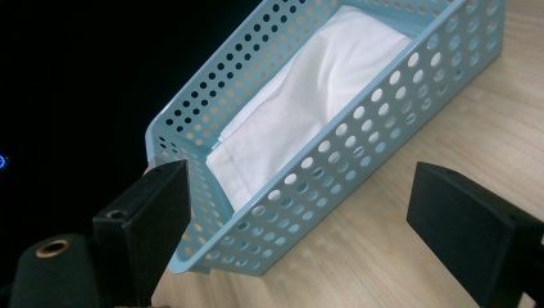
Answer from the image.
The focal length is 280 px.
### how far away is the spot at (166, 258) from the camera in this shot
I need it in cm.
around 7.9 centimetres

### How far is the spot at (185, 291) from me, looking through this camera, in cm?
around 28.6 centimetres

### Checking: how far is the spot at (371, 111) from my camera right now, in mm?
around 181 millimetres

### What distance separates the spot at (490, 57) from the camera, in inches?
around 8.3 inches

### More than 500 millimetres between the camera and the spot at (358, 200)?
no

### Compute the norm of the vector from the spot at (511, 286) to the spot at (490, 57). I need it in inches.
around 8.3 inches

